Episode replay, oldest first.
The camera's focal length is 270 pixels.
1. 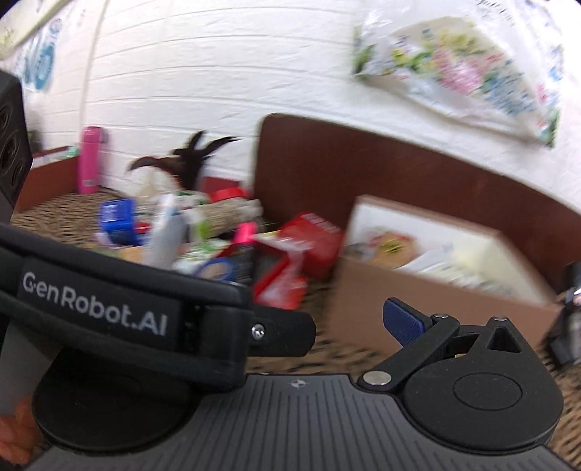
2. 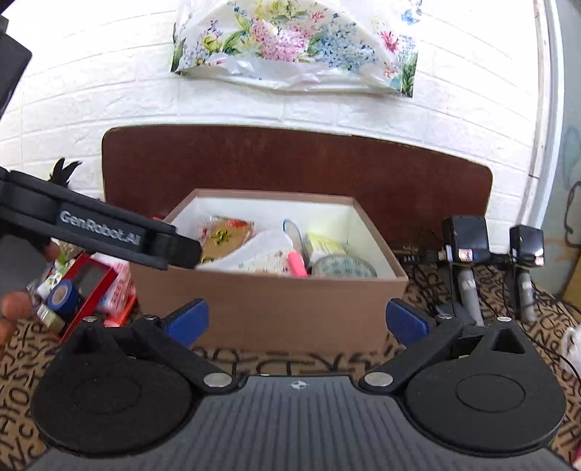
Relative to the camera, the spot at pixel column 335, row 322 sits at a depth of 11 inches.
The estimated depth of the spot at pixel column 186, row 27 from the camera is 13 inches.
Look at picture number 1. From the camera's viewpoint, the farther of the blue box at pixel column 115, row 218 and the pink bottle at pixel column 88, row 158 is the pink bottle.
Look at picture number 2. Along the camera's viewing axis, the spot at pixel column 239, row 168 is 19 inches out.
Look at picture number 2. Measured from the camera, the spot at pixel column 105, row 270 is 13 inches away.
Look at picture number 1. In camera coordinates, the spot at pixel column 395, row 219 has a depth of 20 inches.
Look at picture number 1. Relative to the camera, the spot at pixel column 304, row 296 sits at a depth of 15 inches.
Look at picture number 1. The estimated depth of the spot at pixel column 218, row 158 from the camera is 23 inches.
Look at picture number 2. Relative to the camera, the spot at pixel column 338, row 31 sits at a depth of 14 inches.
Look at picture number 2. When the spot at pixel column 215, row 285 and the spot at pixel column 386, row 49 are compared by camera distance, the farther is the spot at pixel column 386, row 49.
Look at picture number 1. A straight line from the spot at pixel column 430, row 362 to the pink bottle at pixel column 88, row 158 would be 34 inches long.
